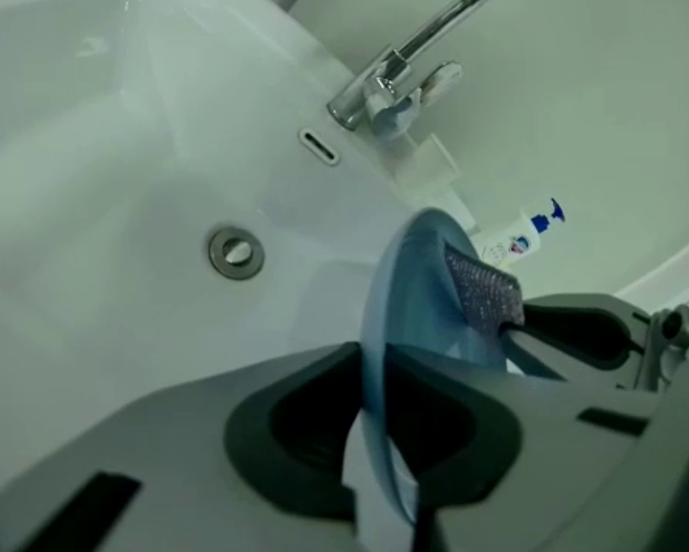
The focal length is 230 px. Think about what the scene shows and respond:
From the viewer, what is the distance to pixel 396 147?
0.950ft

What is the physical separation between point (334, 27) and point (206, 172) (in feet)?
1.17

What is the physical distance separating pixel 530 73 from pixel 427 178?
1.051 feet

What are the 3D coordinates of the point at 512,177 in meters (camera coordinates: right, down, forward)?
(0.309, -0.173, 0.338)

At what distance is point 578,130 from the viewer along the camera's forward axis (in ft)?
0.83

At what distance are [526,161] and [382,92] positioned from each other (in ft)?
1.07

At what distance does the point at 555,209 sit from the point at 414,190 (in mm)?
266

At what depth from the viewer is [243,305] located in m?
0.25

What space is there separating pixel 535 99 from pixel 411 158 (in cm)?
30.4

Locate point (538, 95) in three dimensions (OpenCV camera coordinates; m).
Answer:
(0.349, -0.313, 0.253)

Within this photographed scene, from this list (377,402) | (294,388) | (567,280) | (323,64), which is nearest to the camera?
(294,388)

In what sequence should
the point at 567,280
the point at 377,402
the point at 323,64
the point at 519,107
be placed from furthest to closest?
the point at 567,280 > the point at 519,107 > the point at 323,64 > the point at 377,402

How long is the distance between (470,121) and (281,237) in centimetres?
39.3

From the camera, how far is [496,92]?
0.932 feet

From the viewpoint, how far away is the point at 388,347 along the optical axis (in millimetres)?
102

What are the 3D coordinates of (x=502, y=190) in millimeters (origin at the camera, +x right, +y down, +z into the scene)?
(294, -149, 353)

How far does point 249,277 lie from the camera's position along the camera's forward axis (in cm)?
25.7

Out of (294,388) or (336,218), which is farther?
(336,218)

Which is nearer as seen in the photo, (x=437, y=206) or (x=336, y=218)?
(x=336, y=218)

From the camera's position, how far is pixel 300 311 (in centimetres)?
28.1

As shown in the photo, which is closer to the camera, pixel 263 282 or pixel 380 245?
pixel 263 282

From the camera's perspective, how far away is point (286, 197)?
0.27 metres

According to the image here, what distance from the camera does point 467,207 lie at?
0.40m
